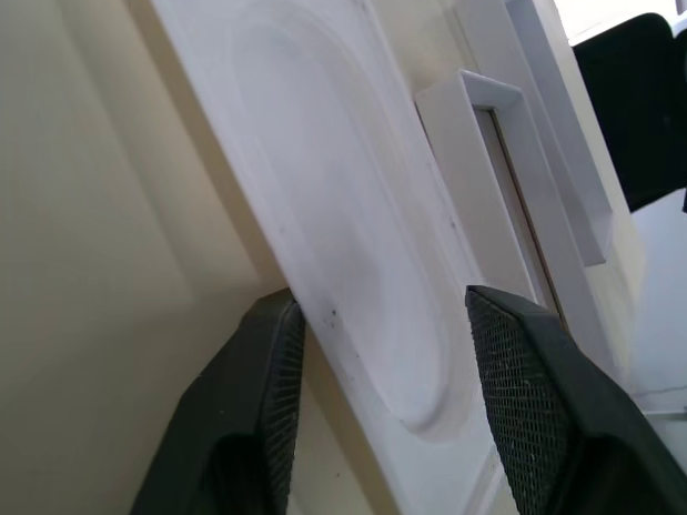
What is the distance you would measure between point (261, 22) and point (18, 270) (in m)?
0.093

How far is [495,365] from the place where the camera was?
0.085 m

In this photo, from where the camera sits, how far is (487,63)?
313 millimetres

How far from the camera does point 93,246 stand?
8.0 cm

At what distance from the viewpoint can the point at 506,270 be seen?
0.629 feet

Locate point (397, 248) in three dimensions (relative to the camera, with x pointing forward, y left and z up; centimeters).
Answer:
(15.5, -1.9, 0.3)

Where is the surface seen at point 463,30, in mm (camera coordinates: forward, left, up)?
(315, -87, 164)

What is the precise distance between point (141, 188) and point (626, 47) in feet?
3.520

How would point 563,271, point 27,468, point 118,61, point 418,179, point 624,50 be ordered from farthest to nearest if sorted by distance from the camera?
point 624,50
point 563,271
point 418,179
point 118,61
point 27,468

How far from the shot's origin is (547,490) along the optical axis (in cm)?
6.4

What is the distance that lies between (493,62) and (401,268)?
23.1 cm

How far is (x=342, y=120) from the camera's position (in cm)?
15.0

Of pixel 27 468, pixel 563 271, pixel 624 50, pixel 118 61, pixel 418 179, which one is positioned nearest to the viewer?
pixel 27 468

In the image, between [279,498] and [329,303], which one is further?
[329,303]

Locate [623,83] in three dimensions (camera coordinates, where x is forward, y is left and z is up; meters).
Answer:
(0.878, -0.569, 0.354)

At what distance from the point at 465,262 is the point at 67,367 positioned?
152 mm

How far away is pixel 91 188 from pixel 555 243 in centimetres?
26.4

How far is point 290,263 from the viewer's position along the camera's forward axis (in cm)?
10.4

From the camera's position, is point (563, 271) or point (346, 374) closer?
point (346, 374)

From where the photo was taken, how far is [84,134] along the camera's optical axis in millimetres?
84

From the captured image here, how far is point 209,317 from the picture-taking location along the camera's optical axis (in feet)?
0.306

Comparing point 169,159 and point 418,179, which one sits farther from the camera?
point 418,179

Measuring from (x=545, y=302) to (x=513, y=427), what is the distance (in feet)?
0.703
